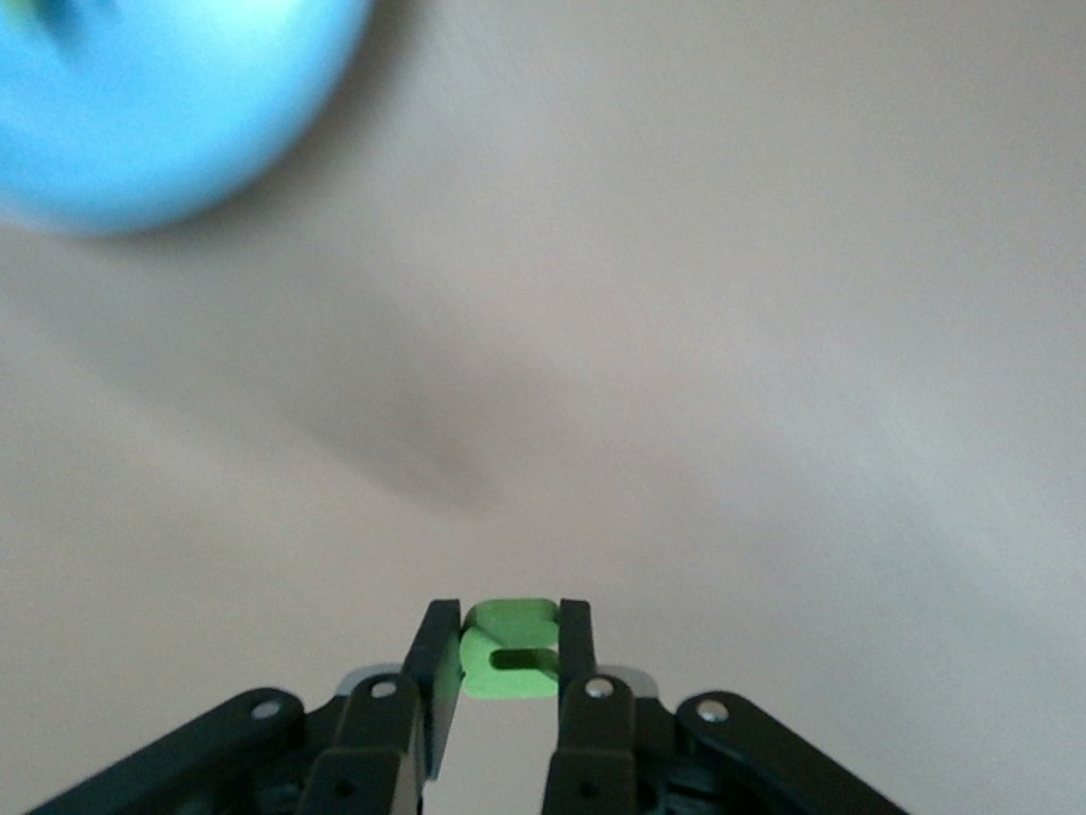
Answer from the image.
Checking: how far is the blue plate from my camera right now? 0.207 metres
